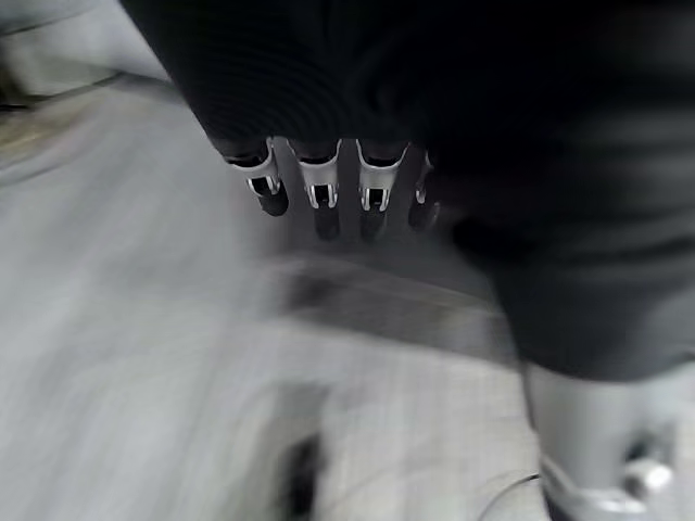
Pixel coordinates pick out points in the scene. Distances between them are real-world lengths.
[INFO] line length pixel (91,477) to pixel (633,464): 658 millimetres
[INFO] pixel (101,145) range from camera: 697 millimetres
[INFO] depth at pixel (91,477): 500 millimetres
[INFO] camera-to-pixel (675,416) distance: 114 millimetres
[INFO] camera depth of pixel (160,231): 651 millimetres
